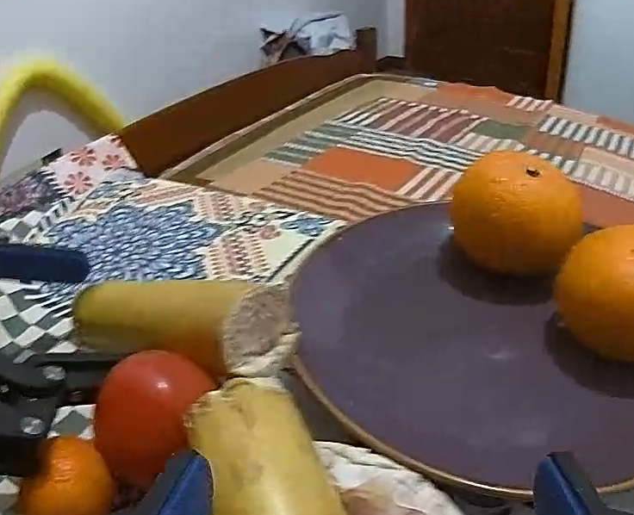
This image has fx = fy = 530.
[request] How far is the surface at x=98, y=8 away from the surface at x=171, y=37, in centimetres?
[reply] 30.8
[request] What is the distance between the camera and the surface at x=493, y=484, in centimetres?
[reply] 14.0
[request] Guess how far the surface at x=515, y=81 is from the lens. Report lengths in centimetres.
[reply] 249.0
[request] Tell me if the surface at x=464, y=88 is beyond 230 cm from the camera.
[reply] nope
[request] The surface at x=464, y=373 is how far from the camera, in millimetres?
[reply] 203
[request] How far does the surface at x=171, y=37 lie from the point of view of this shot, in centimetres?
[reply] 156.4
